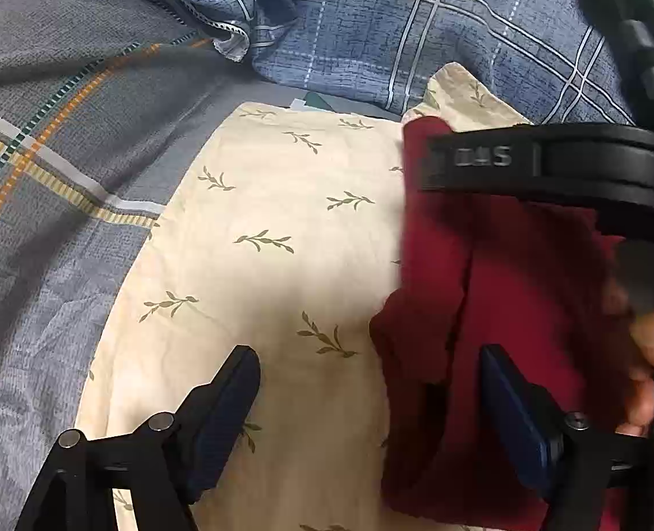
(1) Which of these two is further from the camera: the spot at [354, 334], the cream sheet at pixel [270, 220]? Answer in a sentence.
Solution: Of the spot at [354, 334] and the cream sheet at pixel [270, 220], the one sitting further away is the cream sheet at pixel [270, 220].
(2) closer one? the spot at [258, 243] / the spot at [291, 146]
Answer in a sentence.
Solution: Checking the spot at [258, 243] against the spot at [291, 146], the one with less depth is the spot at [258, 243].
(3) depth from camera for the spot at [250, 212]
Give it in cm. Answer in a sentence.
Solution: The estimated depth of the spot at [250, 212] from the camera is 17.0 centimetres.
(4) Depth of the spot at [243, 89] from the viewer in cm? Answer in a sentence.
Solution: The spot at [243, 89] appears at a camera distance of 25.4 centimetres.
(5) depth from camera for the spot at [72, 142]
Give it in cm. Answer in a sentence.
Solution: Seen from the camera, the spot at [72, 142] lies at a depth of 13.6 centimetres.
